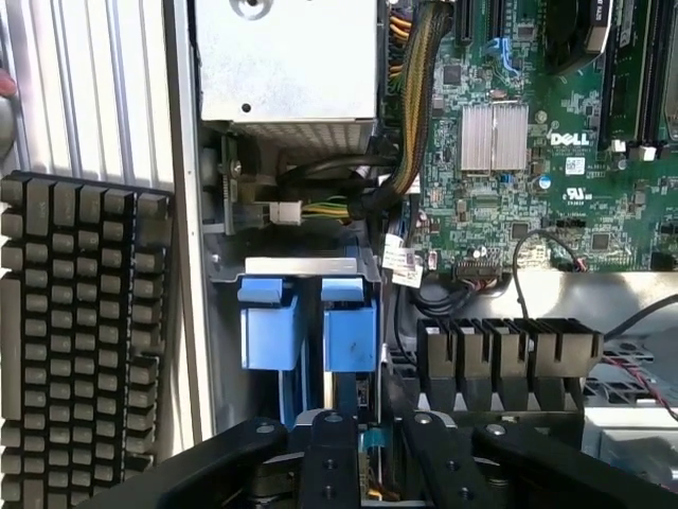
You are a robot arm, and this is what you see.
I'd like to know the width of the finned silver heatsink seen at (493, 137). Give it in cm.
Around 4.4 cm across.

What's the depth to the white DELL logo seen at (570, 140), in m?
The depth is 0.286 m.

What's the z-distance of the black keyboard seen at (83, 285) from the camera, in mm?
300 mm.

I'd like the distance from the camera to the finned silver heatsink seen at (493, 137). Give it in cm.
Depth: 28.0 cm.

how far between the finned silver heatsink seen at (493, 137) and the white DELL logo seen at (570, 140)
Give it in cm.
I get 5.6 cm.

